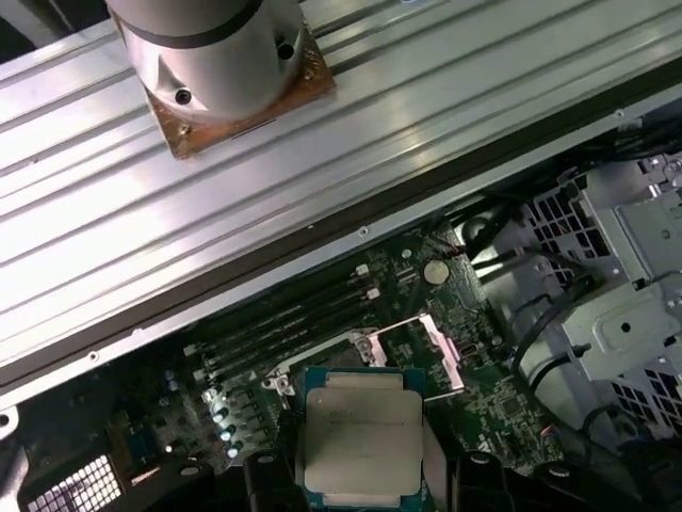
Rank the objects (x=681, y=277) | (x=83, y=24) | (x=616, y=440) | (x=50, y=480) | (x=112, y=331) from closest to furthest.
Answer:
(x=112, y=331) → (x=50, y=480) → (x=681, y=277) → (x=616, y=440) → (x=83, y=24)

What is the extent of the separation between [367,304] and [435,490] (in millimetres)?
216

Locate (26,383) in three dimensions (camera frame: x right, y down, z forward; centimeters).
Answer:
(-14.3, 5.6, 19.1)

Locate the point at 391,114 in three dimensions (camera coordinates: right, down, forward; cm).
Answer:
(4.8, -13.2, 38.2)

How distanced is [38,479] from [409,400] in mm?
208

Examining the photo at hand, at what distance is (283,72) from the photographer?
1.158 feet

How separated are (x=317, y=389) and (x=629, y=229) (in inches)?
9.19

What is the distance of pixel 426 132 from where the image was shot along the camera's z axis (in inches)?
14.98

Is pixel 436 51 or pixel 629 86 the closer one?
pixel 629 86

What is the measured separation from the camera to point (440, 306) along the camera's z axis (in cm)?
34.3

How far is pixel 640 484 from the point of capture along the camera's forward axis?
0.277 m

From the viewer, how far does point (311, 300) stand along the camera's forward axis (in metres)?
0.341

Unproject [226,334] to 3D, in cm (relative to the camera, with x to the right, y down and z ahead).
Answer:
(-9.0, 5.9, 33.9)

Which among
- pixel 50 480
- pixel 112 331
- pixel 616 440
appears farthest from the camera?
pixel 616 440

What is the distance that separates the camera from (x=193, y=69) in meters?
0.308

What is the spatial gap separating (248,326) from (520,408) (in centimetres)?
22.7

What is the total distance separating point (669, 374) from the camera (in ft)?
0.881

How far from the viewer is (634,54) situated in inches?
15.36

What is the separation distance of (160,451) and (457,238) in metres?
0.292

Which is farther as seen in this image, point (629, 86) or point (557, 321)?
point (557, 321)

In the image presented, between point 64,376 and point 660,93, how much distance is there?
0.312 m

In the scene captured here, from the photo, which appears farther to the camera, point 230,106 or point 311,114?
point 311,114

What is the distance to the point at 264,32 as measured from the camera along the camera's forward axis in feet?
1.010
